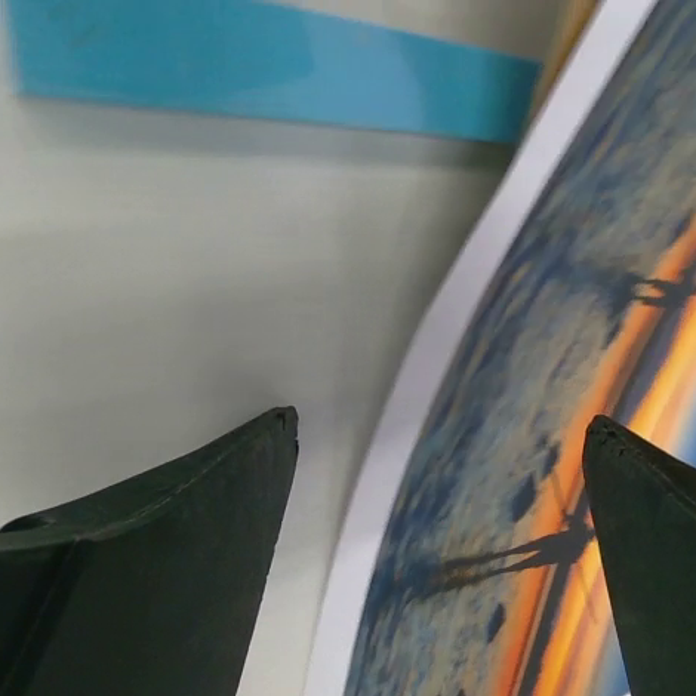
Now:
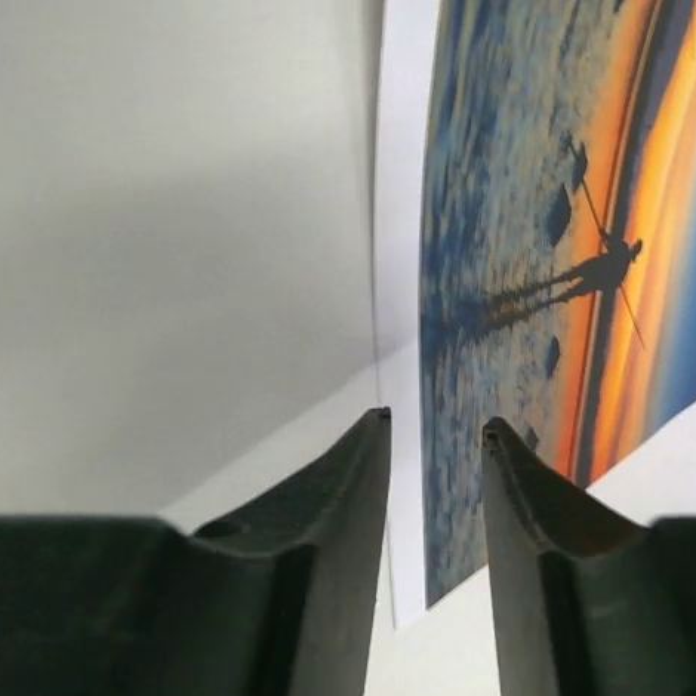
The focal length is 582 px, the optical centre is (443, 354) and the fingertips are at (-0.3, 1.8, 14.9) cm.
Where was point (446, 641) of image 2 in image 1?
out of view
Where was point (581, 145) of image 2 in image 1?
[555, 443]
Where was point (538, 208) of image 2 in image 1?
[506, 490]
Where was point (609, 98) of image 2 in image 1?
[588, 408]
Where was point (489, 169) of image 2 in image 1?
[467, 459]
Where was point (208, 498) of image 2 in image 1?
out of view
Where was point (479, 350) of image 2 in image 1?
[422, 608]
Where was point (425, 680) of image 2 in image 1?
out of view
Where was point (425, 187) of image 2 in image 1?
[407, 471]
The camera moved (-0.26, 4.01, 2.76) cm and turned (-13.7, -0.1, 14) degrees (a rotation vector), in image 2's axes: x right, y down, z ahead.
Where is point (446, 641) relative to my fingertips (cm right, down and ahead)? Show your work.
In image 1: out of view, so can't triangulate
Estimated depth ≈ 25.8 cm
Right of the camera = (x − centre x) × depth ÷ focal length = (446 − 443) × 25.8 ÷ 582 = 0.1 cm
Down from the camera = (y − centre y) × depth ÷ focal length = (641 − 354) × 25.8 ÷ 582 = 12.7 cm
Offset = (right, down, depth) − fingertips = (0.1, 12.7, 25.8) − (-0.3, 1.8, 14.9) = (0.4, 10.9, 10.9) cm
Would the fingertips close on that exact spot? no
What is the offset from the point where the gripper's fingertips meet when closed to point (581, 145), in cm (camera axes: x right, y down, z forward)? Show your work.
In image 1: (555, 443)
Lens distortion: small
Without the rotation = (555, 443) rotated by (13.7, 0.1, -14) degrees = (557, 275)
Shift in y = 275 − 145 = 130 px
Pixels from centre = 275 − 354 = -79 px
Depth = (focal length × move down − pixels from centre × move ahead) ÷ shift = (582 × 4.01 − (-79) × 2.76) ÷ 130 = (2333.82 − (-218.04)) ÷ 130 = 2551.86 ÷ 130 = 19.6 cm
Right of the camera = (x − centre x) × depth ÷ focal length = (581 − 443) × 19.6 ÷ 582 = 4.6 cm
Down from the camera = (y − centre y) × depth ÷ focal length = (145 − 354) × 19.6 ÷ 582 = -7.0 cm
Offset = (right, down, depth) − fingertips = (4.6, -7.0, 19.6) − (-0.3, 1.8, 14.9) = (4.9, -8.8, 4.7) cm
Would the fingertips close on that exact spot? no
